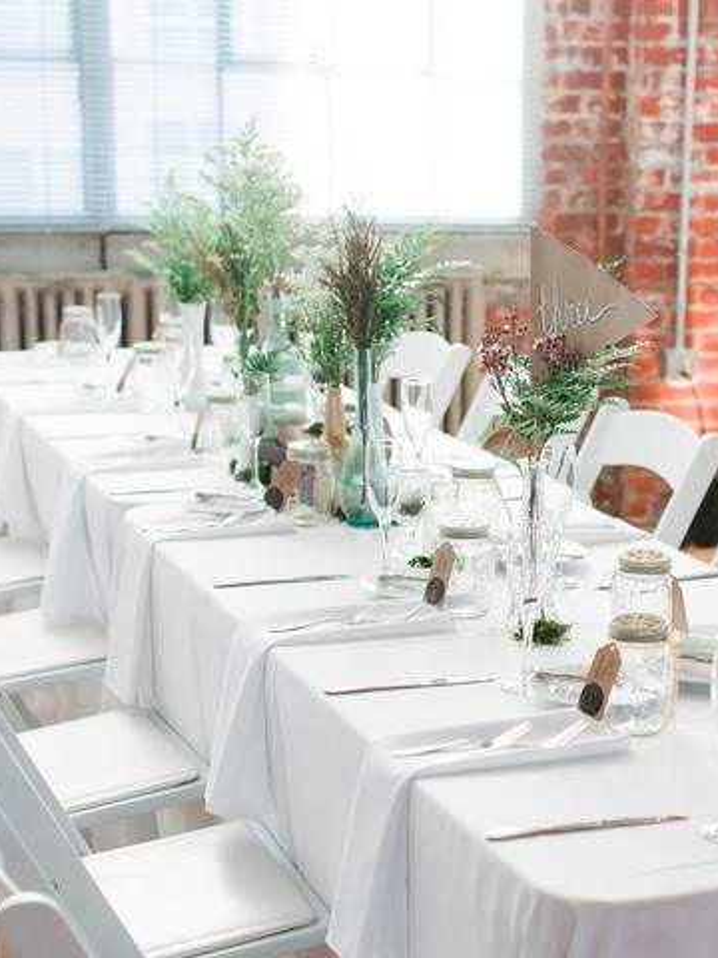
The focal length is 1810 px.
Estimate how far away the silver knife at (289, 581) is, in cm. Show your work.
Opposite edges: (213, 586), (350, 576)
Real span across the line of sight ≈ 22.4 cm
Span in the image = sqrt((350 - 213)^2 + (586 - 576)^2) = 137 px
Distance = focal length * real span / span in the image = 1810 * 22.4 / 137 = 295.9 cm
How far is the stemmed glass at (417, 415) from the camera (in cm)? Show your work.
Opposite edges: (414, 376), (414, 465)
Real span across the line of sight ≈ 16.0 cm
Span in the image = 465 - 376 = 89 px
Distance = focal length * real span / span in the image = 1810 * 16.0 / 89 = 325.4 cm
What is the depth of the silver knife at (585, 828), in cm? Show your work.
Opposite edges: (485, 837), (685, 815)
Real span across the line of sight ≈ 22.2 cm
Span in the image = sqrt((685 - 485)^2 + (837 - 815)^2) = 201 px
Distance = focal length * real span / span in the image = 1810 * 22.2 / 201 = 199.9 cm
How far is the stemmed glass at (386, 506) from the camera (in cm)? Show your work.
Opposite edges: (380, 435), (386, 576)
Real span across the line of sight ≈ 24.0 cm
Span in the image = sqrt((386 - 380)^2 + (576 - 435)^2) = 141 px
Distance = focal length * real span / span in the image = 1810 * 24.0 / 141 = 308.1 cm
